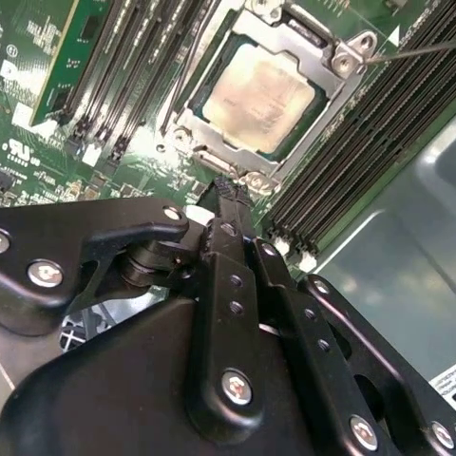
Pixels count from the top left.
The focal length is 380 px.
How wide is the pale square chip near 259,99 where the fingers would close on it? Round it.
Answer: 0.04 meters
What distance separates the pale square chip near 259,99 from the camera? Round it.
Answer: 0.18 meters
